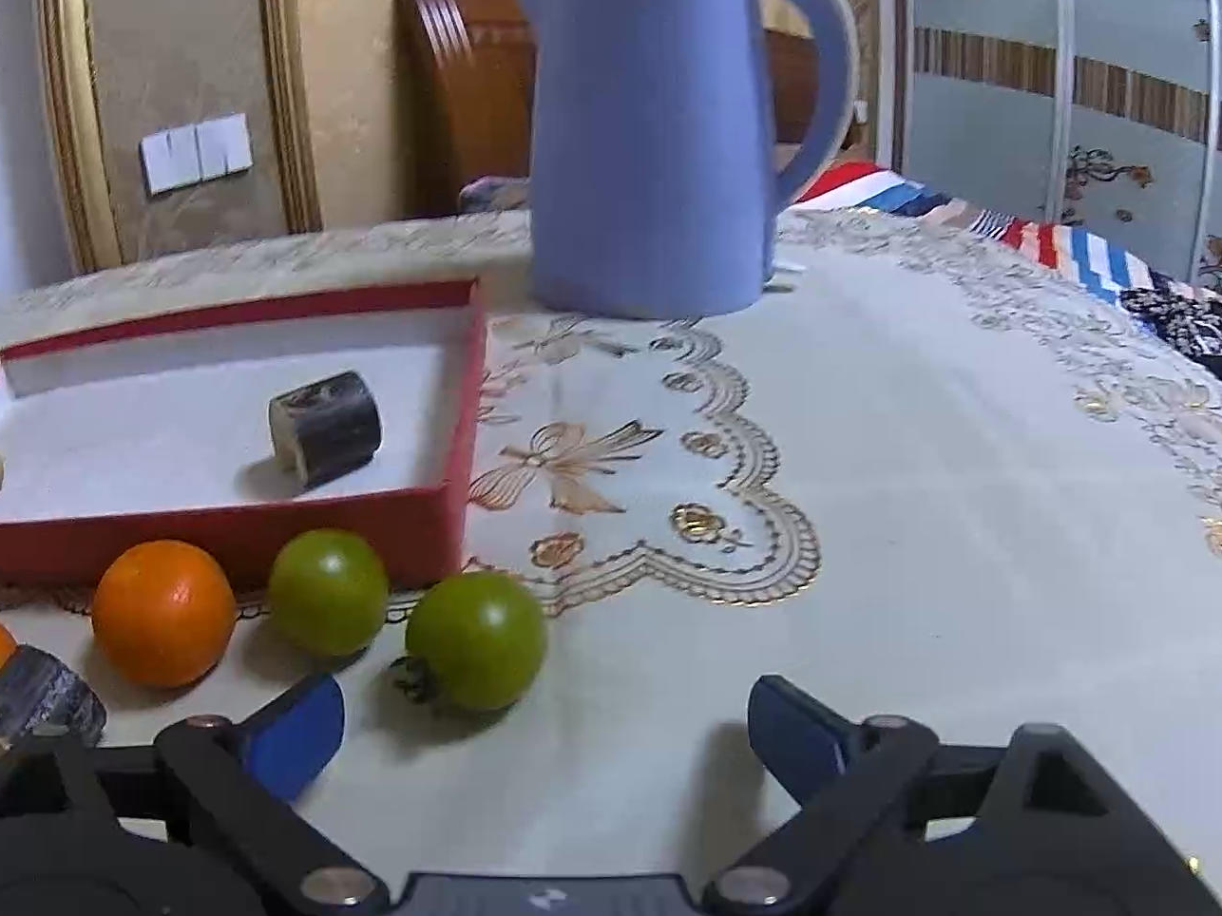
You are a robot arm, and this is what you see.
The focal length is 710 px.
Imagine walking toward the camera from a point far beyond both objects along its line of sight. Which would you reach first, the blue kettle or the green tomato at x=478, y=630?
the blue kettle
Relative to the blue kettle, does the green tomato at x=478, y=630 belong to the foreground or the background of the shot?
the foreground
Which thirds line would the tray at x=129, y=432 have to cross the centre of the frame to reach: left or right?
right
